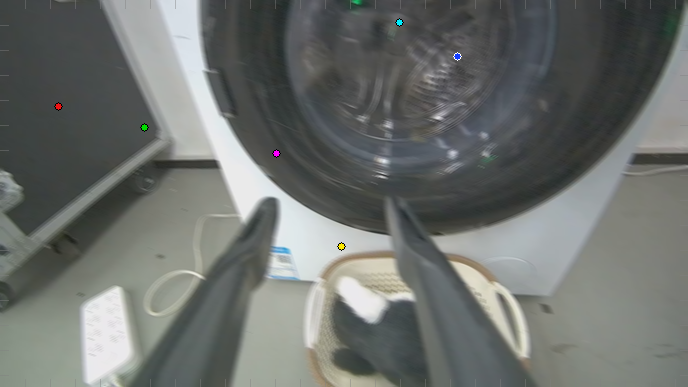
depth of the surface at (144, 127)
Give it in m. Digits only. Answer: 0.997
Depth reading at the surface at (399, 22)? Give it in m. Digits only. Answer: 0.325
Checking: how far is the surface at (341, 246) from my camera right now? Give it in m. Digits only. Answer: 0.528
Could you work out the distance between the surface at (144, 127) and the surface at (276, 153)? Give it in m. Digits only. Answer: 0.919
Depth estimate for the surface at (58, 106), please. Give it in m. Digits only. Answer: 0.700
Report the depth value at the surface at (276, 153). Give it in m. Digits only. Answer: 0.386
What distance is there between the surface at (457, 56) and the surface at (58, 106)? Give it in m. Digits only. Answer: 1.007
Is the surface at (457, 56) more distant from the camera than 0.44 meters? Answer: no
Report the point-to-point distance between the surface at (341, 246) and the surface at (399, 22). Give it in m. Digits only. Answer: 0.379
